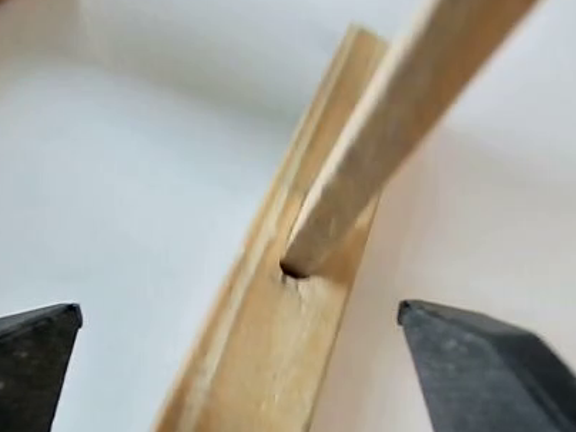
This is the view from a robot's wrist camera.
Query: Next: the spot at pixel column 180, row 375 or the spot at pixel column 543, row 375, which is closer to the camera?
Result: spot at pixel column 543, row 375
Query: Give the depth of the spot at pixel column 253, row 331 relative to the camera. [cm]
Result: 10.2
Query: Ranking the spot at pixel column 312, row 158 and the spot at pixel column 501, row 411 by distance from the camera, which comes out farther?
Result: spot at pixel column 312, row 158
